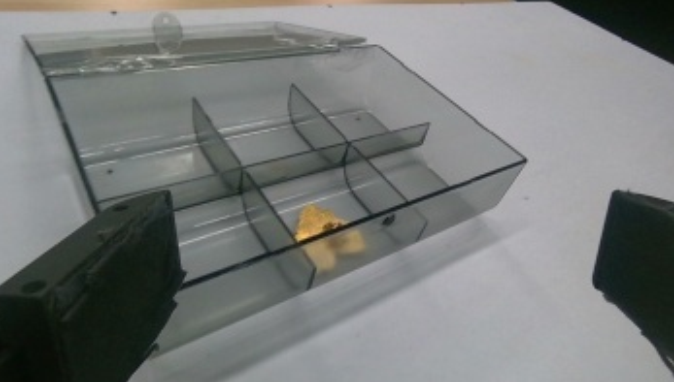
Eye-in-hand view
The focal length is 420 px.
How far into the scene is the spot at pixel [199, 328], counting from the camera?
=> 143 millimeters.
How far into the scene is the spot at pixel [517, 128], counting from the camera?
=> 322 millimeters.
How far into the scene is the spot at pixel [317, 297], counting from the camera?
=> 176 millimeters.
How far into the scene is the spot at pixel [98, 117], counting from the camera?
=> 199 millimeters.
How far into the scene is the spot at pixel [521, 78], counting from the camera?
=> 396 millimeters.
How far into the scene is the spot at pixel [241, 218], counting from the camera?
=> 195 millimeters.
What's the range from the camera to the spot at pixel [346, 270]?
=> 174 millimeters.
